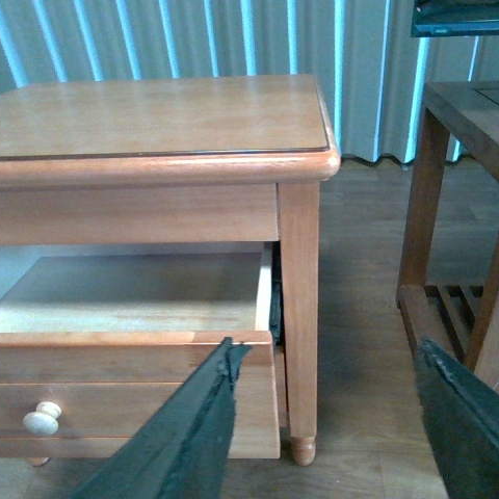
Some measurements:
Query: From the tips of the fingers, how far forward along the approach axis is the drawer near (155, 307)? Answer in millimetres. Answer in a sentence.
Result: The forward distance from the fingertips along the gripper's pointing direction to the drawer near (155, 307) is 312 millimetres.
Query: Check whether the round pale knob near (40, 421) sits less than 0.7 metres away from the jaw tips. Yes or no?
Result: Yes.
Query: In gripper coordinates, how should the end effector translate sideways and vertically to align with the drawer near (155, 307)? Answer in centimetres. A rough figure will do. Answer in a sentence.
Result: To line the gripper up with the drawer near (155, 307) in its own frame, it should move 16 centimetres left and 23 centimetres down.
